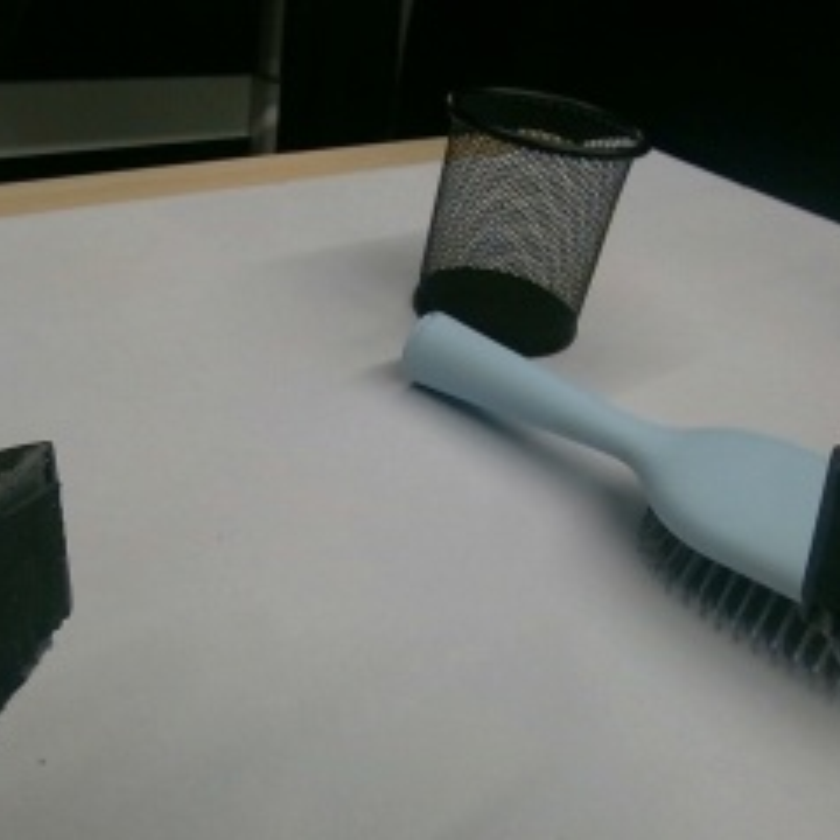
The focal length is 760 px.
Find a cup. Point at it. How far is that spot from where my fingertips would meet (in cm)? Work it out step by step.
Where the fingertips would meet: at (436, 463), depth ≈ 11.2 cm
Cup: at (540, 152), depth ≈ 29.6 cm
Ahead = object depth - fingertip depth = 29.6 - 11.2 = 18.4 cm
Right of the fingertips ≈ 5.9 cm
Down from the fingertips ≈ -11.1 cm
Distance = √(ahead² + right² + down²) = √(18.4² + 5.9² + (-11.1)²) = 22.3 cm
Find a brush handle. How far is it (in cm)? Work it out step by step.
Pixel: (456, 362)
Edge pixels: (410, 338), (650, 461)
Size in the image = √((650 - 410)² + (461 - 338)²) = 270 px
True size ≈ 10.4 cm
Distance from the camera = focal length × true size / size in the image = 760 × 10.4 / 270 = 29.3 cm
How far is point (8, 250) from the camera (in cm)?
36.5
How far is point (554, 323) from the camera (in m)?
0.351
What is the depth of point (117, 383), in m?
0.292
